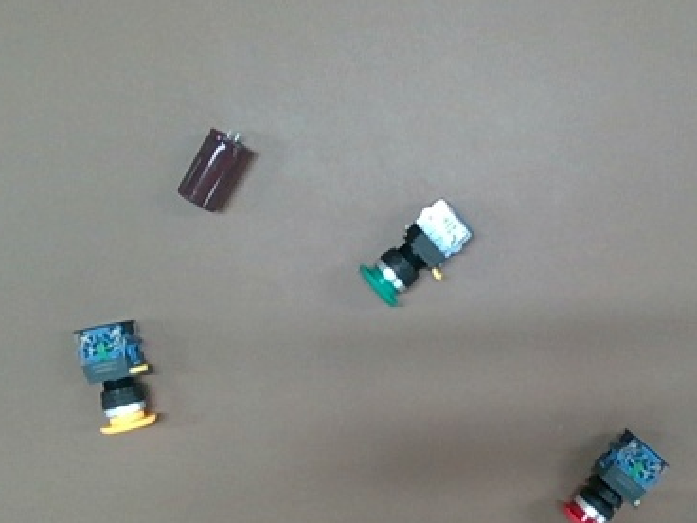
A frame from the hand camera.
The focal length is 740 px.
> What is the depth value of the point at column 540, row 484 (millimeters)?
528 millimeters
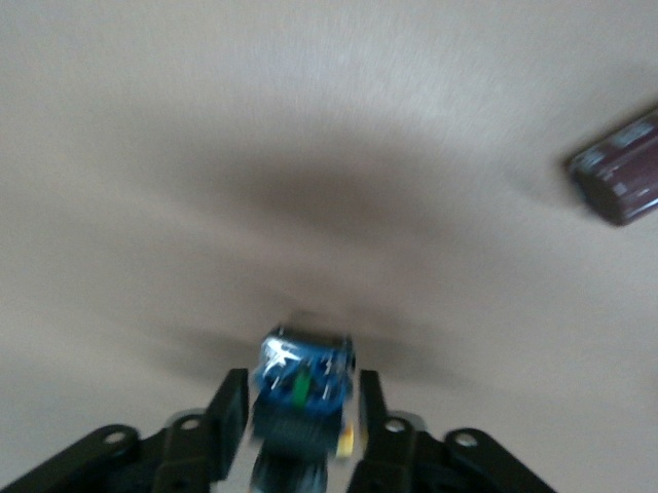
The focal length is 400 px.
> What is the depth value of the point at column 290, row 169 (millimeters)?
163 millimeters
